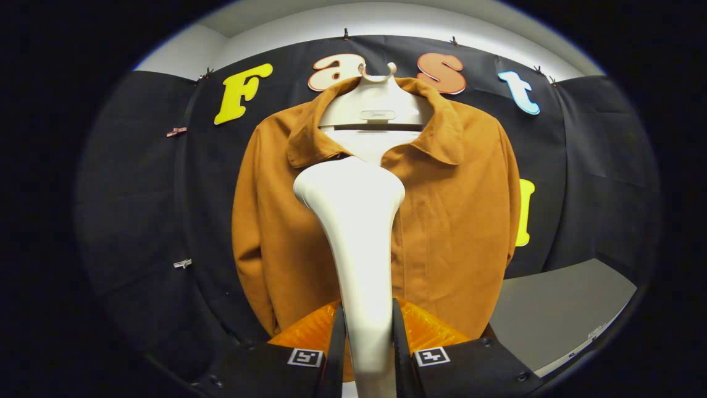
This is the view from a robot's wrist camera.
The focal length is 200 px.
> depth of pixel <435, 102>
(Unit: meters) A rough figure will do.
0.22 meters.
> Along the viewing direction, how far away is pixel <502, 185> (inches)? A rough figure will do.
9 inches.
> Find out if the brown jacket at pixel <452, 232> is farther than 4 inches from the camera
Yes.
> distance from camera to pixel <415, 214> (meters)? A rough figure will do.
0.24 meters.
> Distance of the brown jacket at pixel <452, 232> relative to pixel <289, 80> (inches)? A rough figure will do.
32 inches.
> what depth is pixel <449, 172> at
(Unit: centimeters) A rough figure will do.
24 centimeters.
